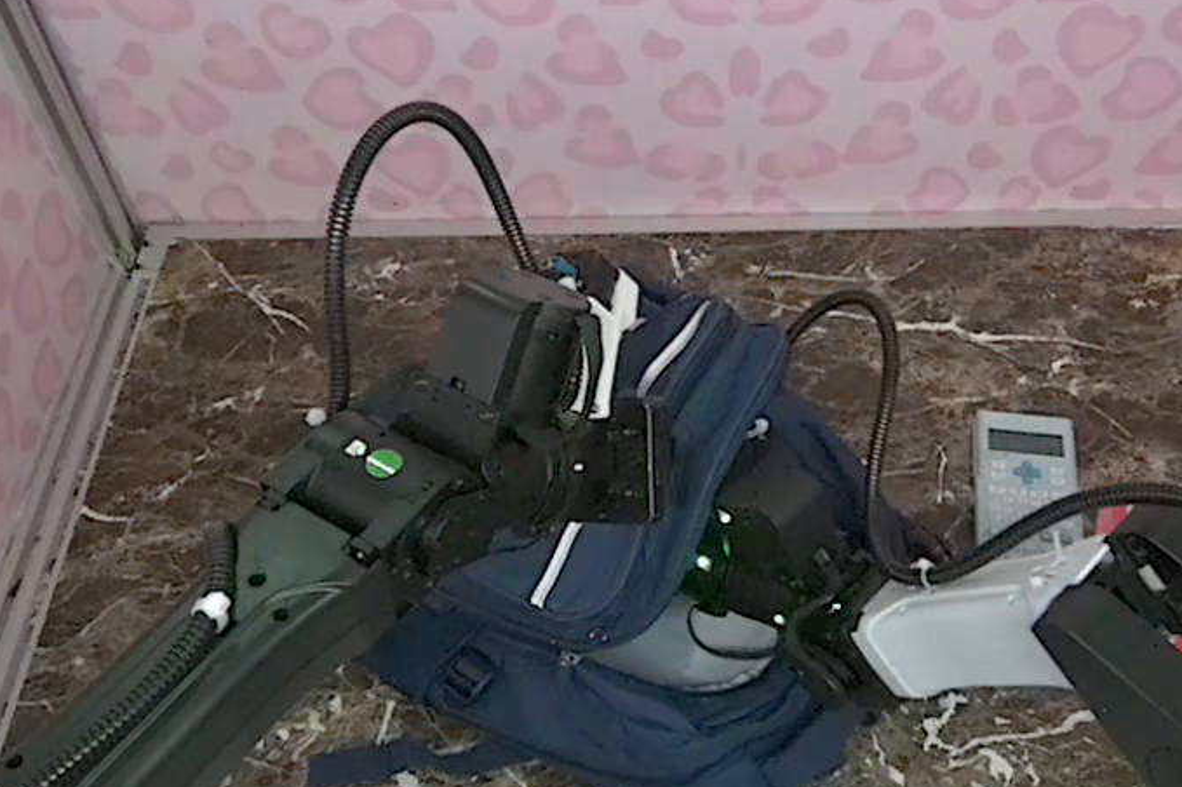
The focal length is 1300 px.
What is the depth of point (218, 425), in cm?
109.6
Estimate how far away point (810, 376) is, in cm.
111.9
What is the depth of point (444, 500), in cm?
54.7
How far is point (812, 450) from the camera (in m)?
0.965
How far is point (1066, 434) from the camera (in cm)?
106.7
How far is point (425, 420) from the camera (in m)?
0.600
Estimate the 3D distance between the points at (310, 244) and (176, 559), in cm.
34.4
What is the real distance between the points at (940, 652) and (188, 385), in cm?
71.6
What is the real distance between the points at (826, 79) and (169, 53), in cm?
56.9
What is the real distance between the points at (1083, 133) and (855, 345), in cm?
29.7
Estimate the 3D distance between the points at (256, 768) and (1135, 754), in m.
0.608
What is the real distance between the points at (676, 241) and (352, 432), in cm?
69.4
